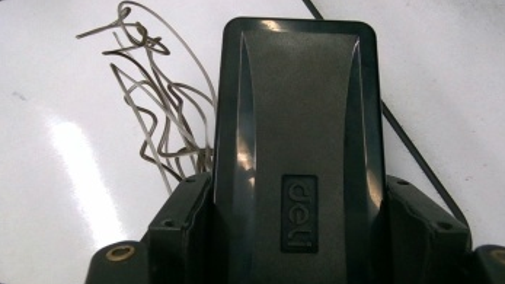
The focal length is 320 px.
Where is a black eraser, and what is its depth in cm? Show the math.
Position in the image: (294, 178)
Edge pixels: (214, 182), (383, 180)
Size in the image = √((383 − 214)² + (182 − 180)²) = 169 px
Actual size ≈ 4.3 cm
Distance from the camera = focal length × actual size / size in the image = 320 × 4.3 / 169 = 8.1 cm
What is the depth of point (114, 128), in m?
0.133
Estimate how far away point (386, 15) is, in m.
0.155
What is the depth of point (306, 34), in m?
0.087
